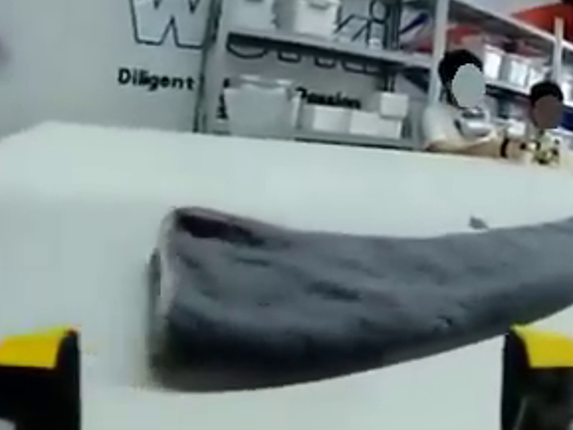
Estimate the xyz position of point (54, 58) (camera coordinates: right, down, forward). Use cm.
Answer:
(-153.7, -95.0, 227.3)

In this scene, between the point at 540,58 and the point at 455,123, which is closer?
the point at 455,123

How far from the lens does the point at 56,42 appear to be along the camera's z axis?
7.369 feet

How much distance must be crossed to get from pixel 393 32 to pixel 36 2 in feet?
8.91

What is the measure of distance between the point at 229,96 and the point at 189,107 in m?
1.23

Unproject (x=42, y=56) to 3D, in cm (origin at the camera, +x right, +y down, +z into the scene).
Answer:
(-161.4, -95.5, 223.3)

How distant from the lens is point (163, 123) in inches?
106.87

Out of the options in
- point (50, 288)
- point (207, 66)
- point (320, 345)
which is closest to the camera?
point (320, 345)

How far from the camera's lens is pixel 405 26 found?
306.7 cm

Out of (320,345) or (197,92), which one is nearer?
(320,345)

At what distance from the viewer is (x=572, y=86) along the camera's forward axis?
342.3 cm

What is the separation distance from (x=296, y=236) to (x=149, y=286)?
0.400ft

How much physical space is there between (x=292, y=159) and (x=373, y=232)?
1.640ft

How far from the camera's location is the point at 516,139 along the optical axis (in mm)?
1467

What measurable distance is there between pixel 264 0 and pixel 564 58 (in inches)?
144.02

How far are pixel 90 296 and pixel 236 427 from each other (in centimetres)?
13.5

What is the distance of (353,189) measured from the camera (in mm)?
663

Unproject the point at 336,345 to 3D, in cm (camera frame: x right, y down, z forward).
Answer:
(2.4, 6.8, 20.7)

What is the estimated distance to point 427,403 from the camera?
0.18 metres

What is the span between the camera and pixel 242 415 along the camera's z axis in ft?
0.54

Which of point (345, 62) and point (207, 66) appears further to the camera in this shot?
point (345, 62)

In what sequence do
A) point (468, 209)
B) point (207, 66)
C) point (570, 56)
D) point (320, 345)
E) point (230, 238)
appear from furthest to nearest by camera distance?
point (570, 56) > point (207, 66) > point (468, 209) > point (230, 238) > point (320, 345)

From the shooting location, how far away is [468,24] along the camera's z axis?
322.5 cm
